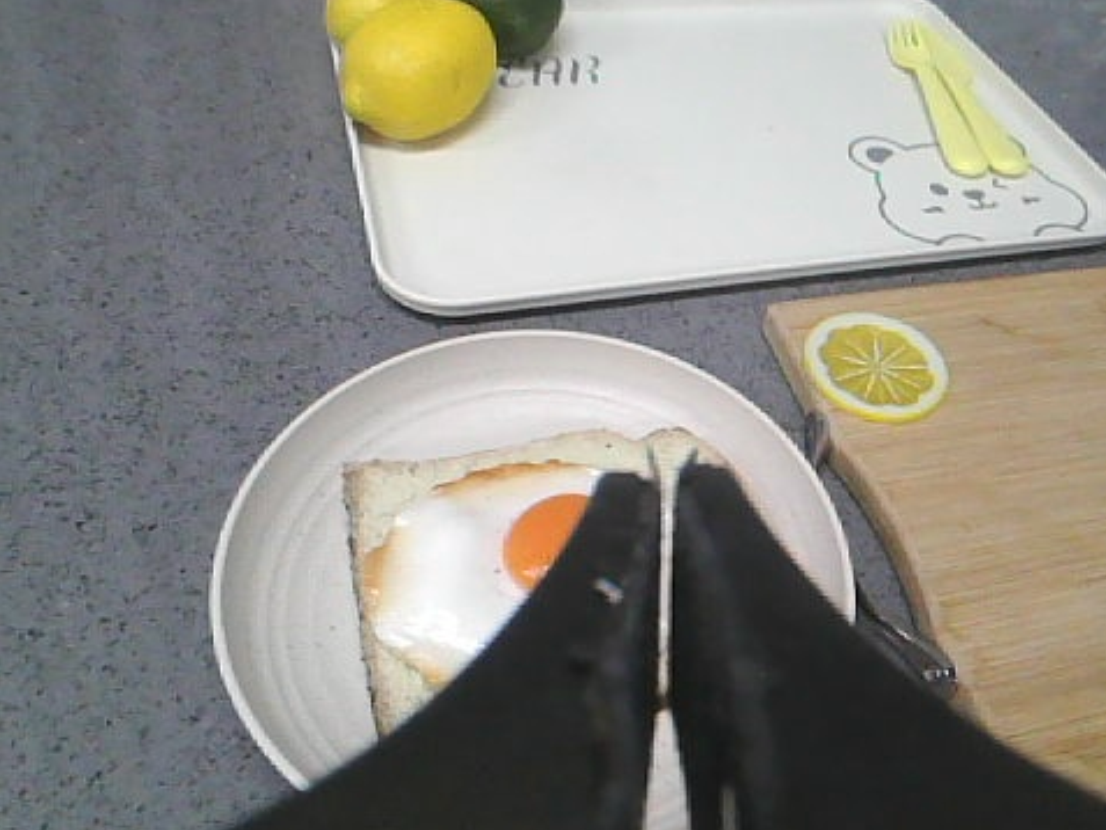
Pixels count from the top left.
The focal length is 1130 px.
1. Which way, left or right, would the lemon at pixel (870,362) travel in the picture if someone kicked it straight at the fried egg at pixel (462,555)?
Left
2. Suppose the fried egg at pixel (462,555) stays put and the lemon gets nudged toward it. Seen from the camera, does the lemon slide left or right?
Left
